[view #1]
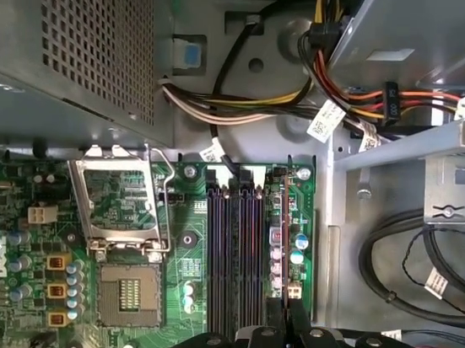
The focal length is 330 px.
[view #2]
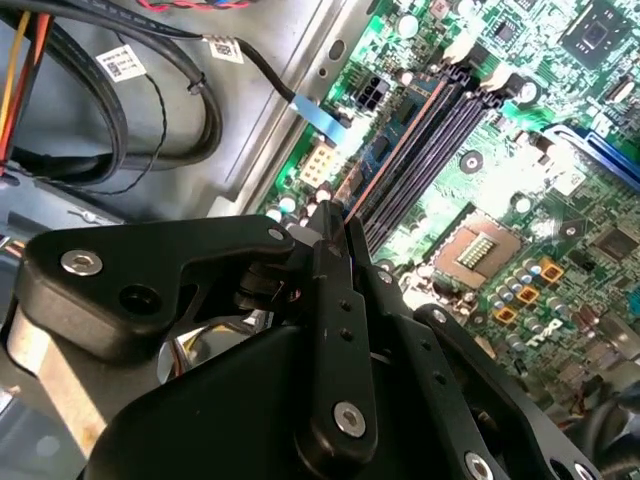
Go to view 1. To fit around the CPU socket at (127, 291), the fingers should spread 4.0 cm.
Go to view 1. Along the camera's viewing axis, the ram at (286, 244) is 20.8 cm out.
